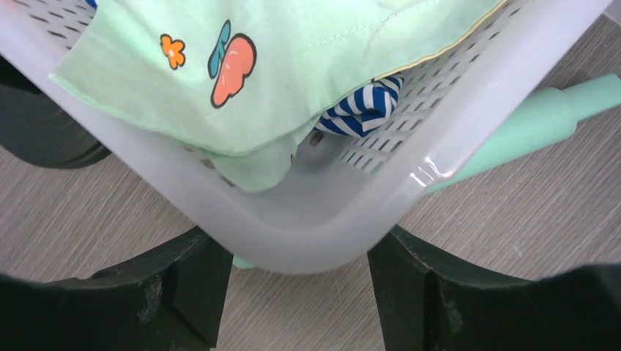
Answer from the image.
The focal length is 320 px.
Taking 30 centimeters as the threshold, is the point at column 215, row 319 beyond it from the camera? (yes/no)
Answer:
No
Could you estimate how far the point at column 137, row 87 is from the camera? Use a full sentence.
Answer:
The point at column 137, row 87 is at a depth of 12.8 centimeters.
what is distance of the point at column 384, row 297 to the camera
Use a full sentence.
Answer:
In camera coordinates, the point at column 384, row 297 has a depth of 11.5 centimeters.
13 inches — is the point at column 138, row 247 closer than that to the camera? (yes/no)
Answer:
Yes
